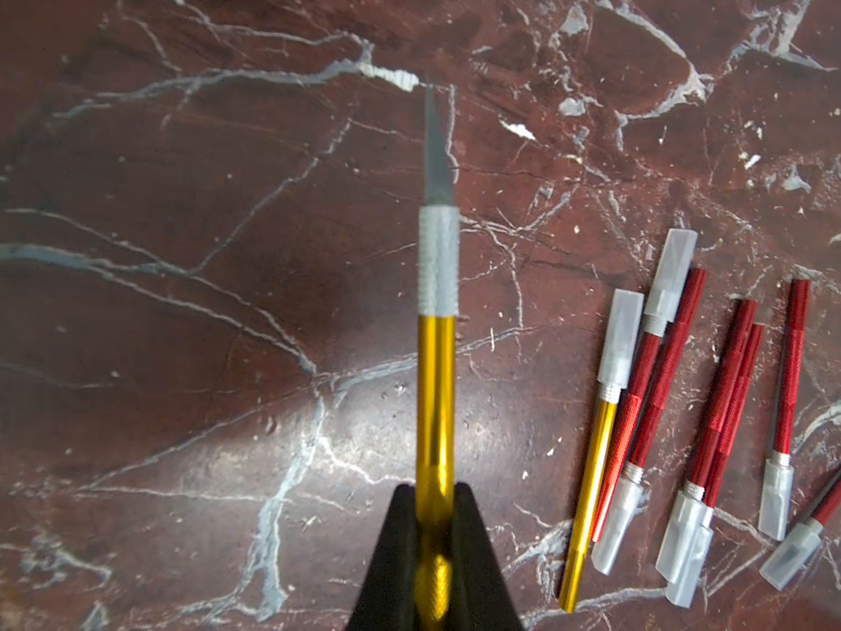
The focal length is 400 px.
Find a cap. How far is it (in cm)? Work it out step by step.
Location: (795, 550)
Opposite edges: (768, 581), (818, 522)
Span in the image = sqrt((818 - 768)^2 + (581 - 522)^2) = 77 px
Physical span ≈ 4.8 cm
Distance from the camera = focal length * physical span / span in the image = 400 * 4.8 / 77 = 24.9 cm
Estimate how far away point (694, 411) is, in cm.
21.1
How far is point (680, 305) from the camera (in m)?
0.20
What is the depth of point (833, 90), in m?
0.23
